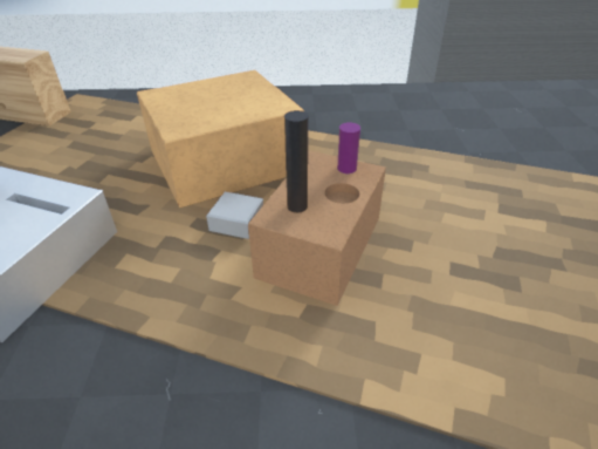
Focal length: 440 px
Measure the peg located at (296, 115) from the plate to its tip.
59 millimeters
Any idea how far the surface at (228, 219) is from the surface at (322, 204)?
74 millimeters
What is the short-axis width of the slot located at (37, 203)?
8 millimeters
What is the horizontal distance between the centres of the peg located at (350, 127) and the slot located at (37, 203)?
203 millimeters
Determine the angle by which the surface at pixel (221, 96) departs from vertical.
90°
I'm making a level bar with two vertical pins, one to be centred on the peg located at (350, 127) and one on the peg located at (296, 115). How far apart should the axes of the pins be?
54 millimeters
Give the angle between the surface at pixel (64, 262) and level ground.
90°
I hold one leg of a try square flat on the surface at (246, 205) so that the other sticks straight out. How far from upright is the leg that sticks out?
0°
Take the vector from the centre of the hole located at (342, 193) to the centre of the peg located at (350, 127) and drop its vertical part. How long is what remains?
29 millimeters
